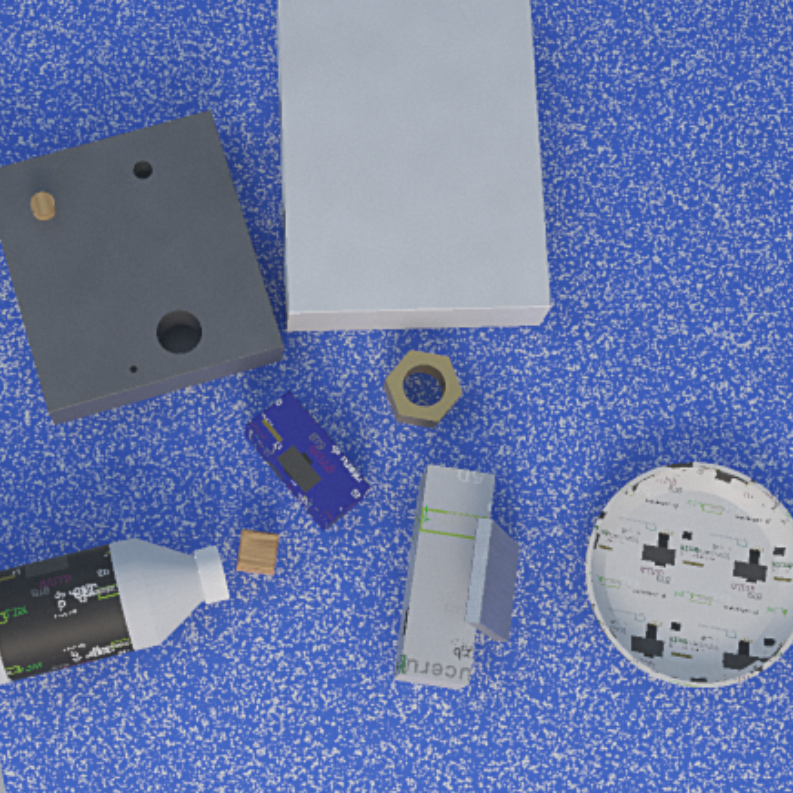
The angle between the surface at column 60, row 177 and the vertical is 90 deg.
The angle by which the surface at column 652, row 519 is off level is 0 deg.
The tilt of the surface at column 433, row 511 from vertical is 89 deg.
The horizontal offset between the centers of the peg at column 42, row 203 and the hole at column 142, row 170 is 61 mm.
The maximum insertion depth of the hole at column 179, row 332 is 31 mm.
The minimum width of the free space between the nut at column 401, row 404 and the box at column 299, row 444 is 41 mm.
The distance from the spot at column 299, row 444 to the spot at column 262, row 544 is 59 mm.
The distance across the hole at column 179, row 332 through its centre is 26 mm.
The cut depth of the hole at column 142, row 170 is 15 mm.
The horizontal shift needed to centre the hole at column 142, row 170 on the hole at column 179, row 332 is 98 mm.
